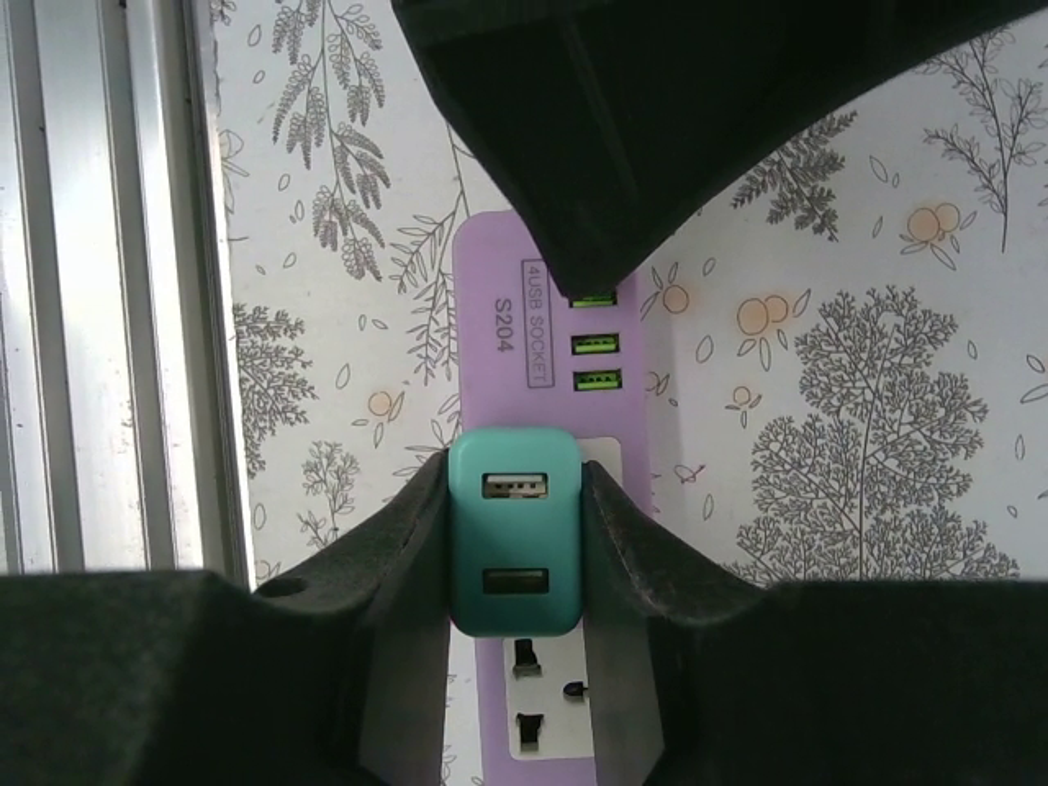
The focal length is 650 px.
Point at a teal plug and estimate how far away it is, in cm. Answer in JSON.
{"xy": [514, 533], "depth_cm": 12.1}
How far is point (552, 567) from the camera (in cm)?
12.0
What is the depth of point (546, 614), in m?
0.120
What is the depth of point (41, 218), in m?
0.205
